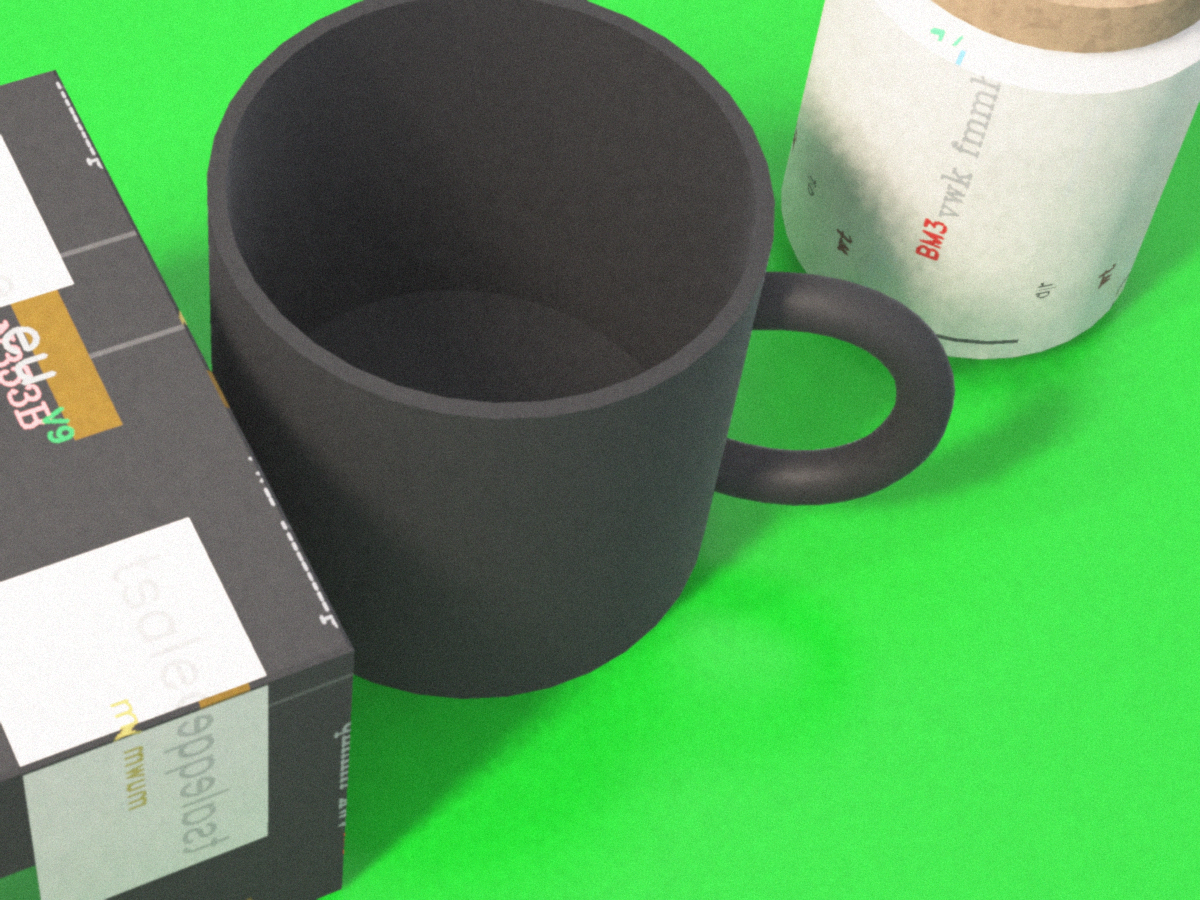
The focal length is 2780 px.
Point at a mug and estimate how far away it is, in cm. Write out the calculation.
Pixel: (505, 281)
Edges: (336, 12), (689, 575)
Size in the image = sqrt((689 - 336)**2 + (575 - 12)**2) = 665 px
Actual size ~ 11.8 cm
Depth = focal length * actual size / size in the image = 2780 * 11.8 / 665 = 49.3 cm
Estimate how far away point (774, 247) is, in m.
0.557
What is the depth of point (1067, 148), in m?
0.488
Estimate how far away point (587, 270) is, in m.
0.523
